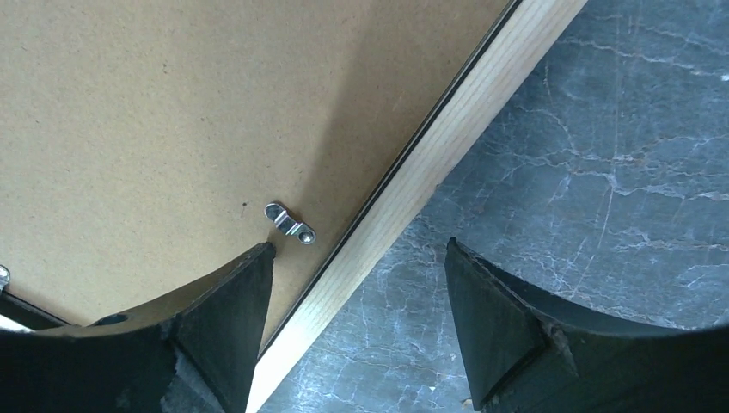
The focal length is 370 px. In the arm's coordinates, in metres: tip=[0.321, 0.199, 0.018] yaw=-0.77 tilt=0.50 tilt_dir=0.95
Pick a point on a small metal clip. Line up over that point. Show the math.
Small metal clip: at (290, 225)
Where the gripper would land: (358, 249)
Error right in the picture: about -0.027 m
Error up in the picture: about 0.009 m
Picture right, in the arm's axes = (cos(yaw), sin(yaw)) = (cos(-0.77), sin(-0.77)) = (0.718, -0.696)
Picture up, in the arm's axes = (-sin(yaw), cos(yaw)) = (0.696, 0.718)
Move = error right * picture right + error up * picture up = -0.027 * (0.718, -0.696) + 0.009 * (0.696, 0.718) = (-0.013, 0.025) m
New position = tip + move = (0.321, 0.199) + (-0.013, 0.025) = (0.308, 0.224) m
Distance to move = sqrt((-0.013)^2 + 0.025^2) = 0.028 m
Lined up before moving (within 0.02 m)? 0.028 >= 0.02, so no
